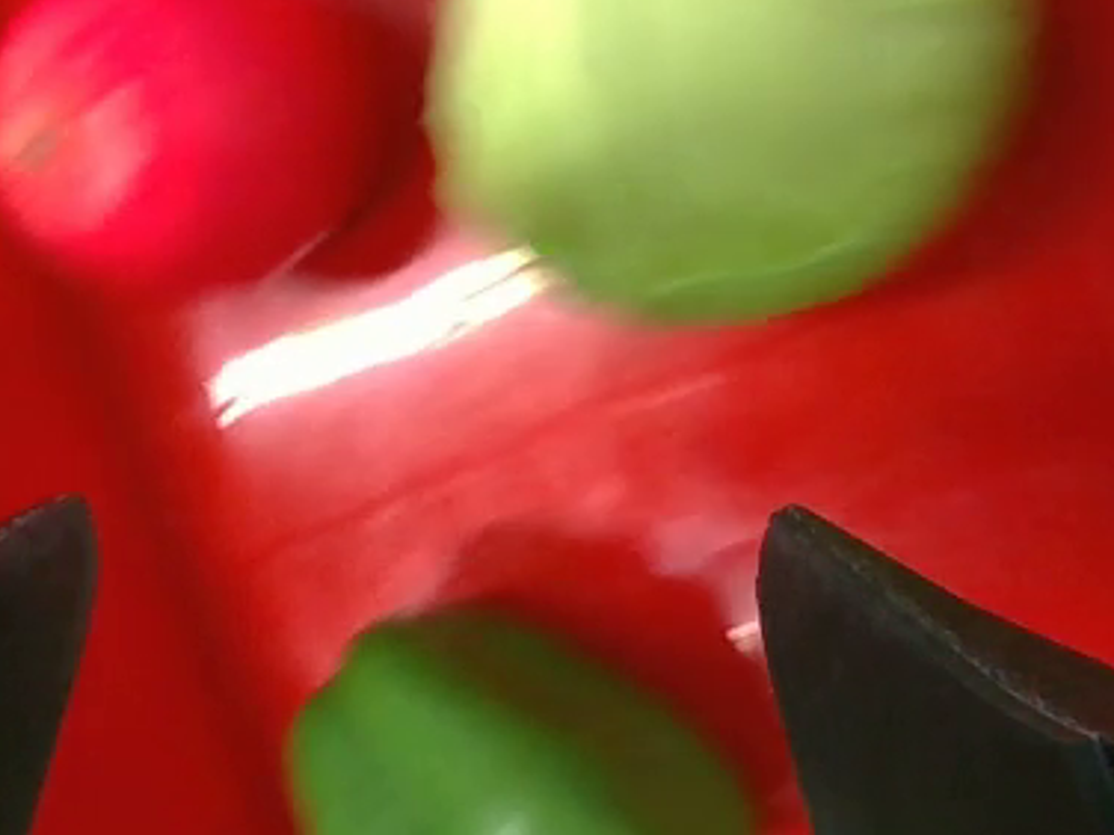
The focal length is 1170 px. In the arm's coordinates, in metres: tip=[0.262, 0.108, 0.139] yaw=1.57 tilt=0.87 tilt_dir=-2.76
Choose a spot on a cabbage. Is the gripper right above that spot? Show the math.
Cabbage: pixel (730, 10)
Where the gripper would land: (666, 432)
Gap right in the image: about 0.030 m
Gap up in the image: about 0.072 m
Image right, in the arm's axes = (cos(yaw), sin(yaw)) = (cos(1.57), sin(1.57)) = (0.001, 1.000)
Image up, in the arm's axes = (-sin(yaw), cos(yaw)) = (-1.000, 0.001)
Move = gap right * image right + gap up * image up = 0.030 * (0.001, 1.000) + 0.072 * (-1.000, 0.001) = (-0.072, 0.030) m
New position = tip + move = (0.262, 0.108) + (-0.072, 0.030) = (0.190, 0.138) m
Distance to move = sqrt((-0.072)^2 + 0.030^2) = 0.078 m
Lined up (within 0.02 m)? 0.078 >= 0.02, so no
